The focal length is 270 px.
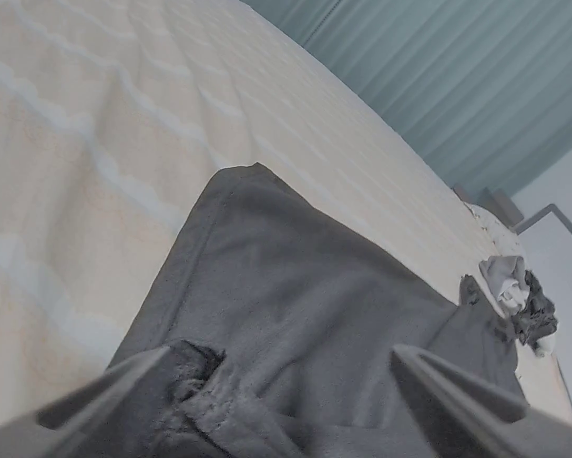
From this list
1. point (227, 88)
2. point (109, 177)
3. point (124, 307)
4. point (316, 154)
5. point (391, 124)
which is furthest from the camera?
point (391, 124)

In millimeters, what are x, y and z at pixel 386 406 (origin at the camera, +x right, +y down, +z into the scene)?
(64, 113, 151)

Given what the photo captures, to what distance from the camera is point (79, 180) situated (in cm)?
11.9

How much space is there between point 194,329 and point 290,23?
1675 mm

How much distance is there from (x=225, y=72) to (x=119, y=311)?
31.8cm

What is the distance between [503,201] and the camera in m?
1.634

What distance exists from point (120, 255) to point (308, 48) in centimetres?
163.4

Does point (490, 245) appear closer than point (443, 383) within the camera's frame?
No

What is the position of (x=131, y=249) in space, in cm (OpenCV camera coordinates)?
(-7.6, 1.1, 12.2)

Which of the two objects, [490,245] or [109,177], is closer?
[109,177]

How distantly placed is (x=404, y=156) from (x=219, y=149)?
0.791 metres

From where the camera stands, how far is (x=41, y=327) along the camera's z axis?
3.05 inches

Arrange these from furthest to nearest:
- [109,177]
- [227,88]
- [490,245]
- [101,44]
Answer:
[490,245] → [227,88] → [101,44] → [109,177]

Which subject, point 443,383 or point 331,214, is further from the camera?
point 331,214

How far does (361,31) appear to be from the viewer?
125.2 cm

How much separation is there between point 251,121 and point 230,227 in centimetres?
16.3

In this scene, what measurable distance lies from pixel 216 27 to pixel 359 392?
602mm

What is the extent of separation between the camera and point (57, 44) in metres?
0.156

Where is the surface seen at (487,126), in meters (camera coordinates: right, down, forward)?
(1.264, -0.628, 1.411)

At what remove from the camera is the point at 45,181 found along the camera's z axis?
0.105m

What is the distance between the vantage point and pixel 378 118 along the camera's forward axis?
3.550 feet

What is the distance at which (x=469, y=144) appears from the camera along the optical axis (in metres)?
1.516

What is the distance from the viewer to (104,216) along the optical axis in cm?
12.1
